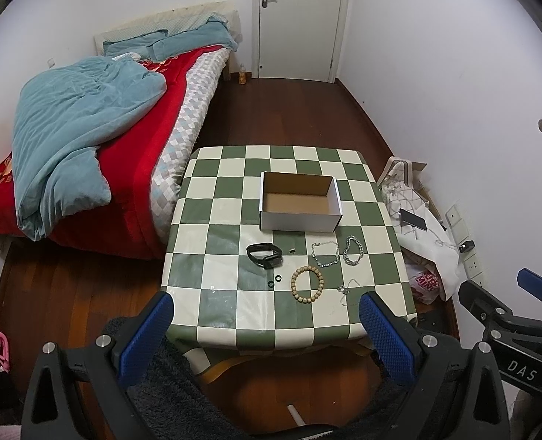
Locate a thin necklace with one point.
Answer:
[345,289]

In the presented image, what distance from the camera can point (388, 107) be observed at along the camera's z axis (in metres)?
1.295

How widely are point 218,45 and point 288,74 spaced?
2.998 ft

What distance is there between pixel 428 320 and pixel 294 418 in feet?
2.355

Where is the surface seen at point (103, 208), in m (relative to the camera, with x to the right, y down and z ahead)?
(-0.499, -0.039, 0.544)

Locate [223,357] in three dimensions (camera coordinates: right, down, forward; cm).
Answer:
(-10.5, 30.6, 43.1)

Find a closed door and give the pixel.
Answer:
(301, 24)

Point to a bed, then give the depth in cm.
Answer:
(89, 130), 51.2 cm

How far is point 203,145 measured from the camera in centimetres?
136.8

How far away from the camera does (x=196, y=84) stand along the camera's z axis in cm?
96.3

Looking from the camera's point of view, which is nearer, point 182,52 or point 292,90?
point 182,52

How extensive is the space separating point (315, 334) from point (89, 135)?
82.9 cm

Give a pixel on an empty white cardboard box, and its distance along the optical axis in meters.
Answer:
(301, 202), 0.568 meters

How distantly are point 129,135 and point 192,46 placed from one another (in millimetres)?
1359

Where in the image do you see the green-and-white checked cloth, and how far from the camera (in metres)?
(222, 304), 0.413 metres

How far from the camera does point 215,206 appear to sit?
548mm

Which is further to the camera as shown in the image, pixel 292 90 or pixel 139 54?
pixel 292 90

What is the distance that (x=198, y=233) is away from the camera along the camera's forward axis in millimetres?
502

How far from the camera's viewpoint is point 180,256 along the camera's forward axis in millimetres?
466

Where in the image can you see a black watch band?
(264, 255)

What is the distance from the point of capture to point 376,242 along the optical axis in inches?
20.24

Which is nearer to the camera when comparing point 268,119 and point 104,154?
point 104,154

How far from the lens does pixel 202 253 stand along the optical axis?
47.4 cm
